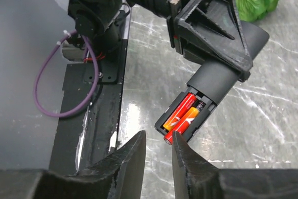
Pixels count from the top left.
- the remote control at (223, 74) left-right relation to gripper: right
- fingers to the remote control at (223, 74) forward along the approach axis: 0.074 m
